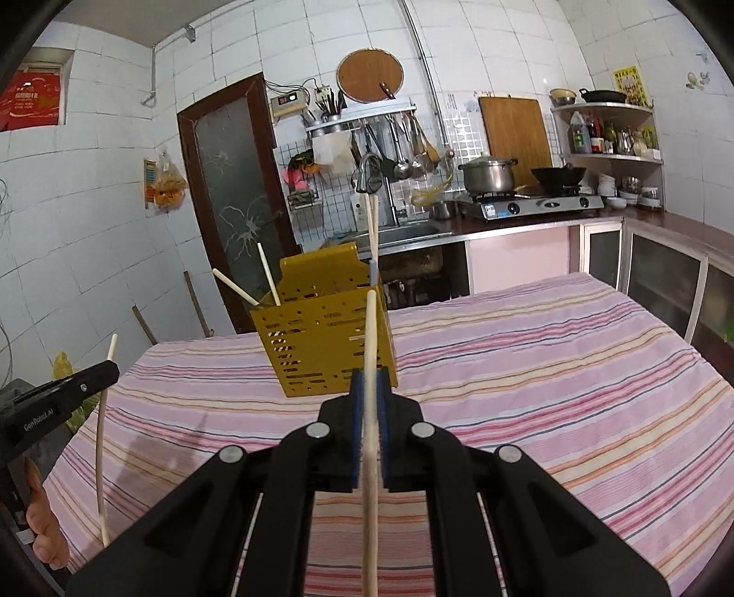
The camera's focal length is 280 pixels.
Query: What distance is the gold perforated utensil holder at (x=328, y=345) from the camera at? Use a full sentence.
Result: The estimated depth of the gold perforated utensil holder at (x=328, y=345) from the camera is 31.9 cm.
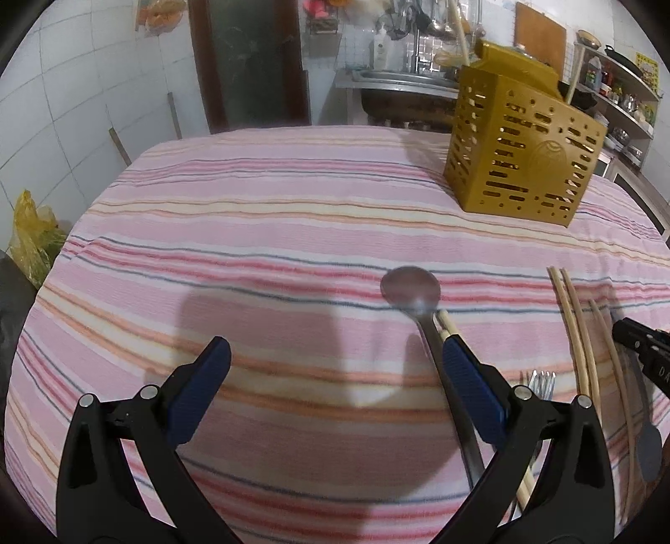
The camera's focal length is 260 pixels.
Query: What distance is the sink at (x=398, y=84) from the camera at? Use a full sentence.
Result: The estimated depth of the sink at (x=398, y=84) from the camera is 71.4 cm.
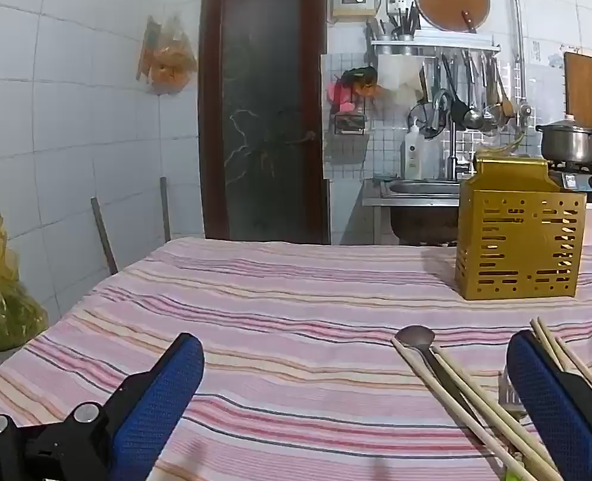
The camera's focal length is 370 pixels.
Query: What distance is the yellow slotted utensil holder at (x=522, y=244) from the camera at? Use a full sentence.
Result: The estimated depth of the yellow slotted utensil holder at (x=522, y=244) from the camera is 36.6 cm.
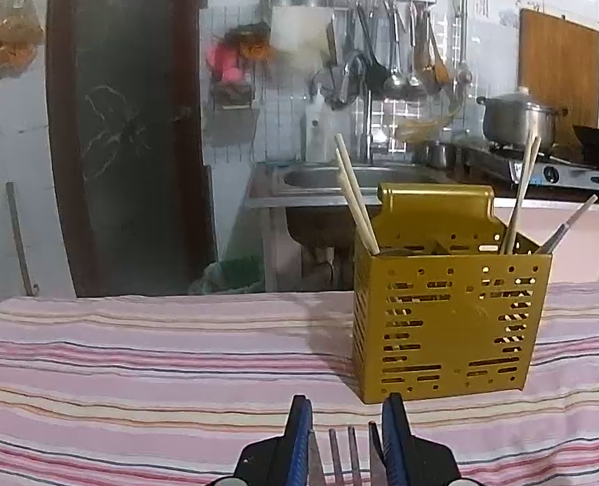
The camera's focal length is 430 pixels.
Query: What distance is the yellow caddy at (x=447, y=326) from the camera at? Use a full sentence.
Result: The estimated depth of the yellow caddy at (x=447, y=326) from the camera is 31.8 cm.
